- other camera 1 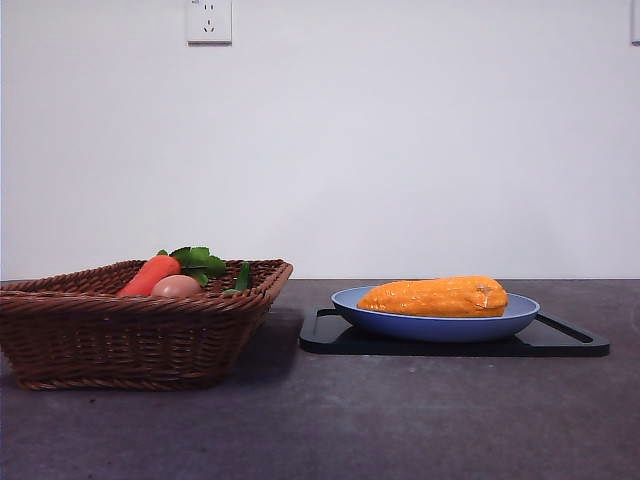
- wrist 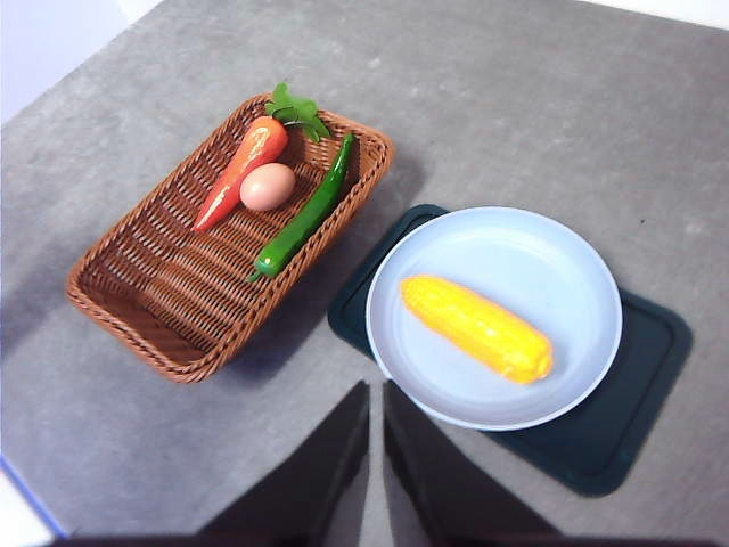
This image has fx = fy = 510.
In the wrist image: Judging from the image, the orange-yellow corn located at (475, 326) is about 13.6cm long.
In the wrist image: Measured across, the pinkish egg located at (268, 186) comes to 5.9cm.
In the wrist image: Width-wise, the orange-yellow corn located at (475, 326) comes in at 4.3cm.
